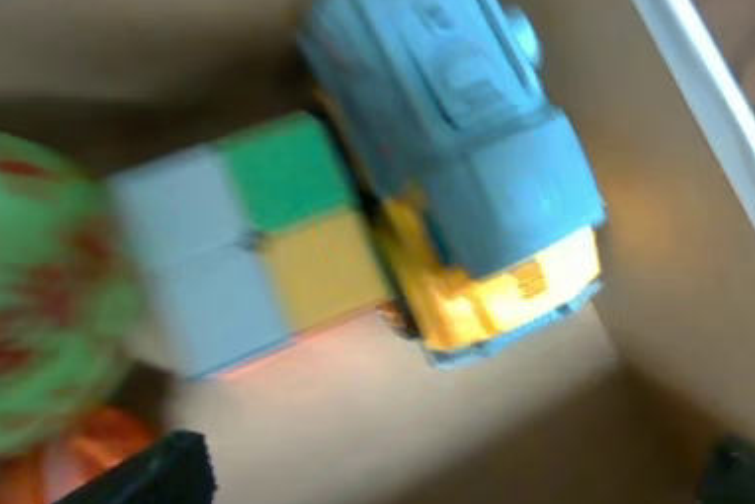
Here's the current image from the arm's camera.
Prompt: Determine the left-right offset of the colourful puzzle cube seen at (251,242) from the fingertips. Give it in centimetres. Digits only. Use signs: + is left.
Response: 4.3

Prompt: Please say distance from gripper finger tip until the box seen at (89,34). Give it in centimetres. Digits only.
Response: 12.3

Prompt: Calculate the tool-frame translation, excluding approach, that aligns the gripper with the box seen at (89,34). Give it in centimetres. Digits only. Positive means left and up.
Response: (7.9, 5.1)

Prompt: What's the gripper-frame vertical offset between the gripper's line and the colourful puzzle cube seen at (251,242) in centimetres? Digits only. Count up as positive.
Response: 0.8

